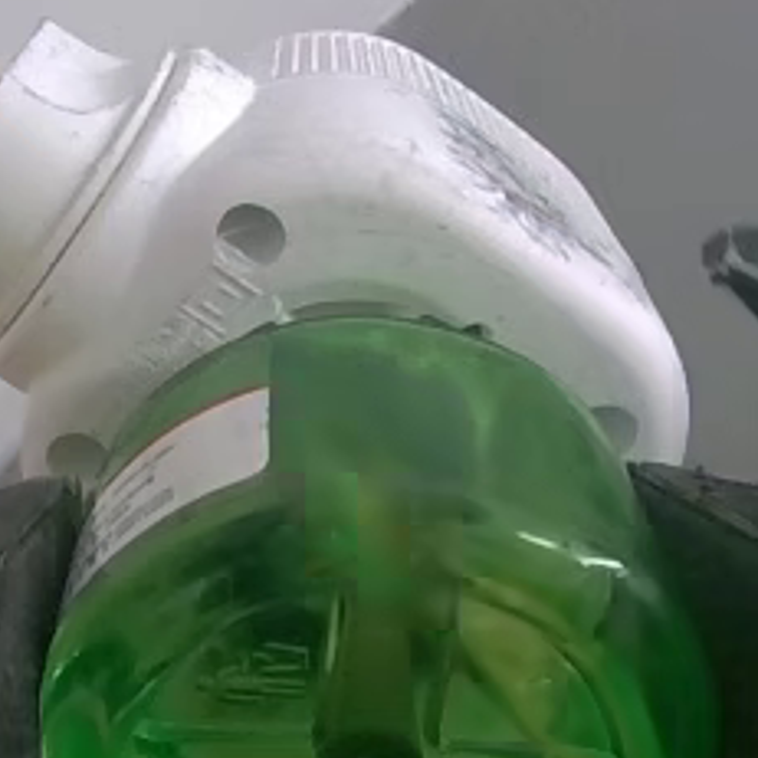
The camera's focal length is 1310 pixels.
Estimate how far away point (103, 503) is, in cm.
8.8
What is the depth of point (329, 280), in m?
0.101
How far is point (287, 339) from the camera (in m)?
0.092
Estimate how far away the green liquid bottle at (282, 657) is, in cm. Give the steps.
Actual span ≈ 3.9 cm
Edge pixels: (50, 657), (697, 657)
Apparent span = 697 - 50 = 647 px
Depth = focal length * actual span / apparent span = 1310 * 3.9 / 647 = 7.9 cm
